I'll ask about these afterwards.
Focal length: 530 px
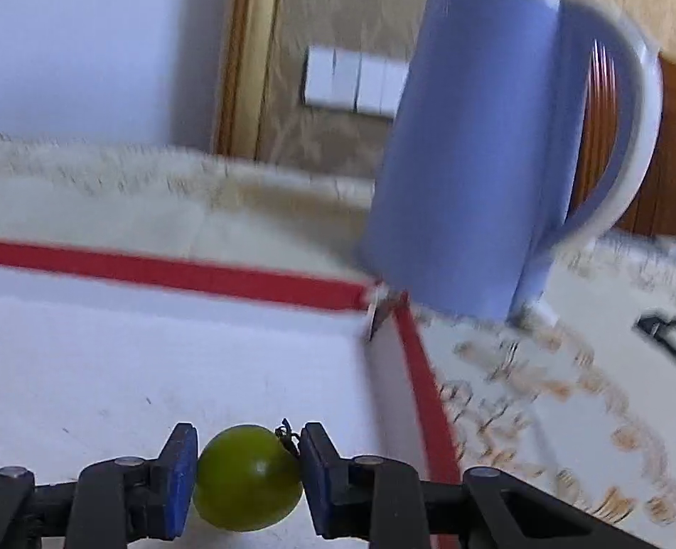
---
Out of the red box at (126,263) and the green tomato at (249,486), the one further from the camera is the red box.
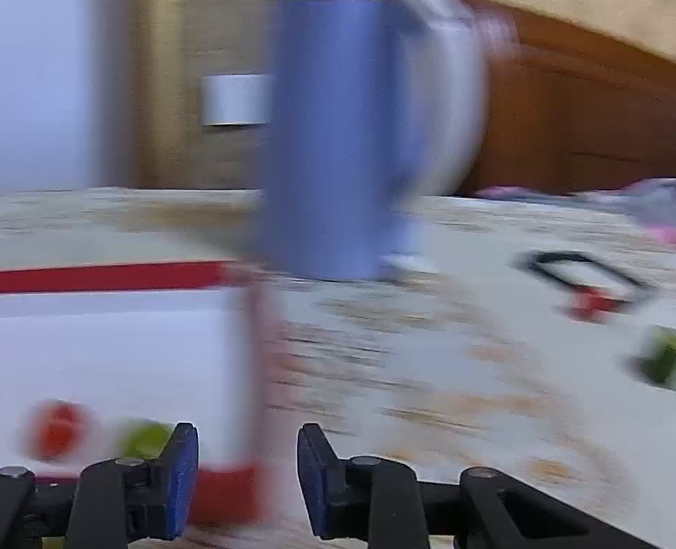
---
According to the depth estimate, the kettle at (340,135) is 38 centimetres from the camera.
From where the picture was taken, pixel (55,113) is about 85 centimetres away.
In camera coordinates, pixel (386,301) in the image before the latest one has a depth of 28 centimetres.
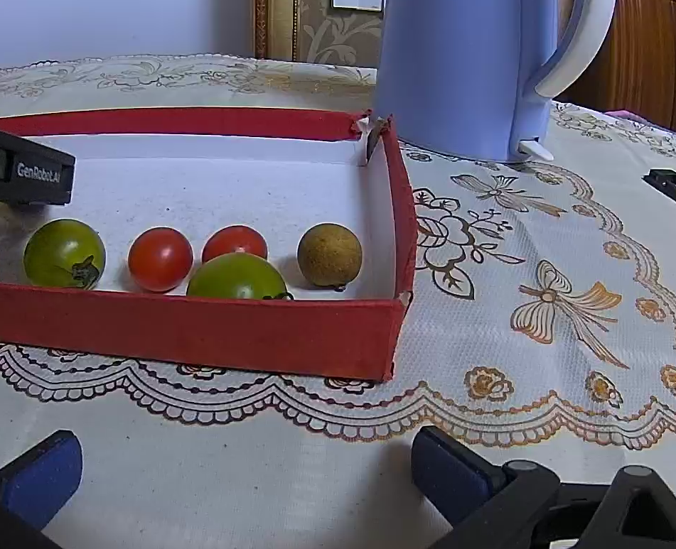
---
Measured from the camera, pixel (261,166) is 32 centimetres away.
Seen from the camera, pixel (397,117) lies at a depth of 40 centimetres.
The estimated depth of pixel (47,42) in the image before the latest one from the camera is 80 centimetres.
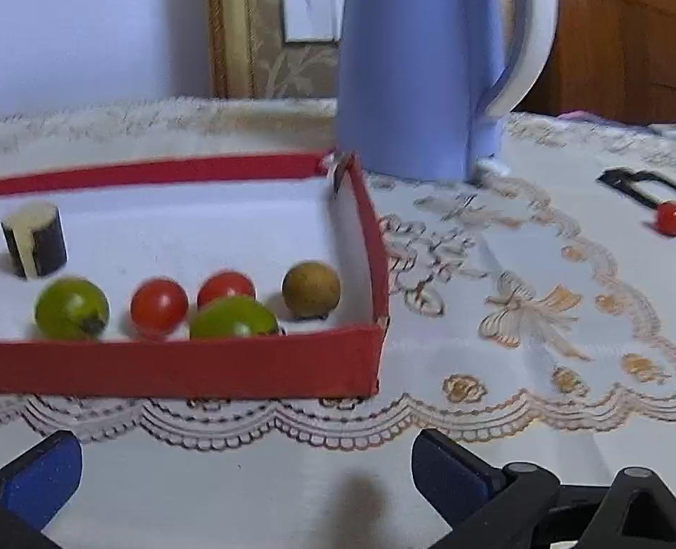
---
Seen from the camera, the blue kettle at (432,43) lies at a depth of 37 centimetres.
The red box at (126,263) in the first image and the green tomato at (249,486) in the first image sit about 18 centimetres from each other.
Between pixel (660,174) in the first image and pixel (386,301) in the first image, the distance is 101 centimetres.
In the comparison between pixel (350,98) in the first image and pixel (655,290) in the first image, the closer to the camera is pixel (655,290) in the first image.
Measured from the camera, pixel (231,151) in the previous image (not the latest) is 32 centimetres away.
